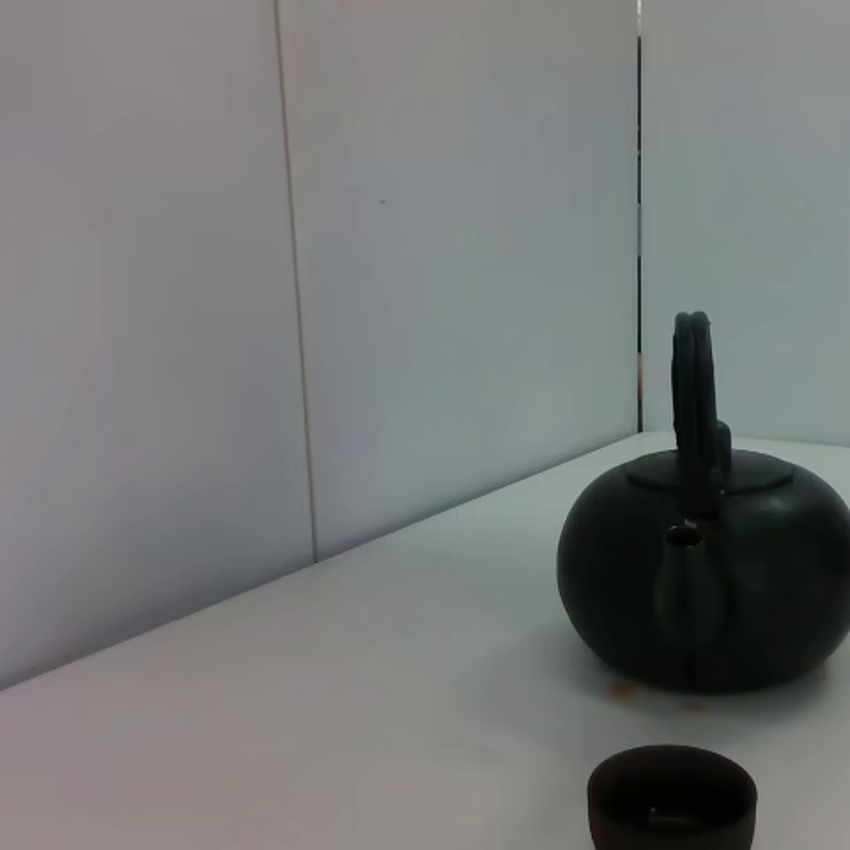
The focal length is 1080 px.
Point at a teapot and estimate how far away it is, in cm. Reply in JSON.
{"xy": [712, 574], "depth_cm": 42.1}
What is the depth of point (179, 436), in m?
0.57
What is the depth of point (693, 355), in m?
0.43
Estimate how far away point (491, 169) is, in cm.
75.8
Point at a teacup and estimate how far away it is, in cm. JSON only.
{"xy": [672, 806], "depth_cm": 34.0}
